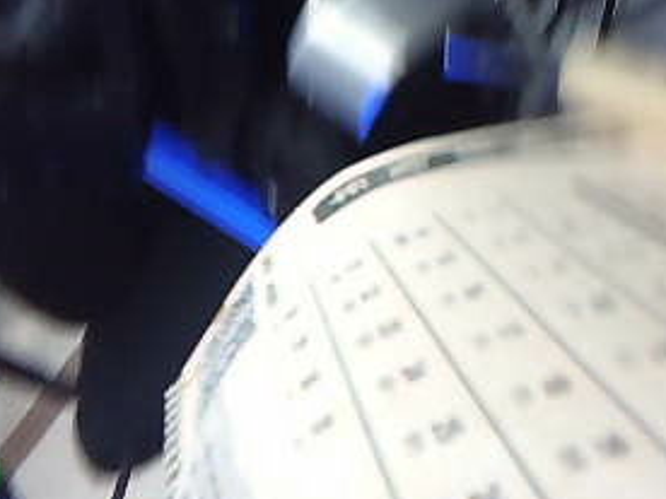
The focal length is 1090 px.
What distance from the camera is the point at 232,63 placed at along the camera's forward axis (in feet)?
1.031

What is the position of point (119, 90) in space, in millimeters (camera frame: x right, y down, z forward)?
(-66, -49, 338)

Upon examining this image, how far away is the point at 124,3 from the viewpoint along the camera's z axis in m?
0.321

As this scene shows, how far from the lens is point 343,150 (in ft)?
0.916

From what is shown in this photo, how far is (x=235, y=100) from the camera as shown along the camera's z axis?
0.322 m

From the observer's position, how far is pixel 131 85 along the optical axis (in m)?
0.336

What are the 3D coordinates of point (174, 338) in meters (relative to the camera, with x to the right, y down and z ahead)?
(-0.197, 0.110, 1.400)

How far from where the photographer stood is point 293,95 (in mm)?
307

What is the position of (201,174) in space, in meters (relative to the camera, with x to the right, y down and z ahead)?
(-0.042, -0.024, 0.354)

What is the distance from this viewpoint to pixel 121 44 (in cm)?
33.1

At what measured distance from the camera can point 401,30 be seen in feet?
0.731

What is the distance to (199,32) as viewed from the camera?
1.022 ft
